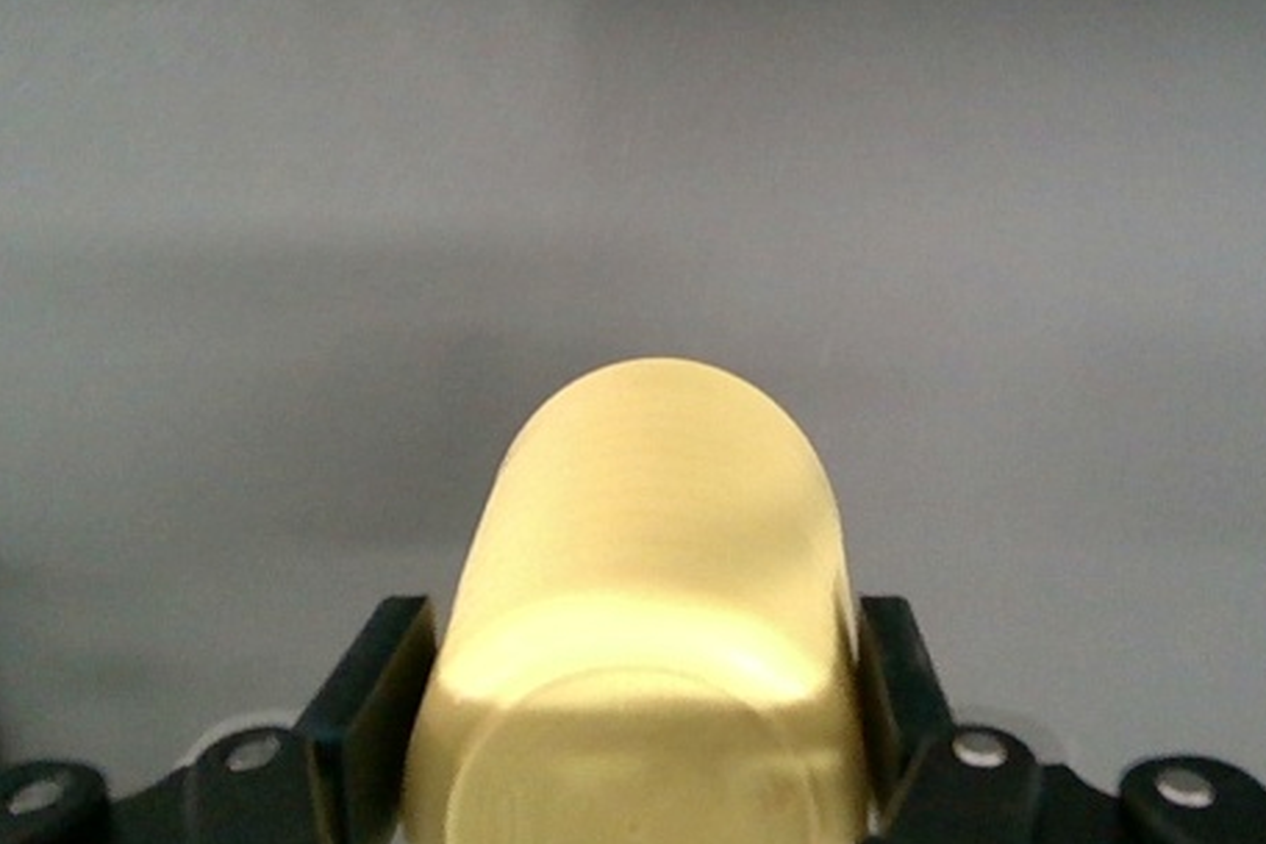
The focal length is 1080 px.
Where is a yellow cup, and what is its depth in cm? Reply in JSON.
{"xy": [639, 748], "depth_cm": 13.2}
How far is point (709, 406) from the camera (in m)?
0.20
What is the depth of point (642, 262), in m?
0.41
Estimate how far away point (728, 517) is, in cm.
15.8
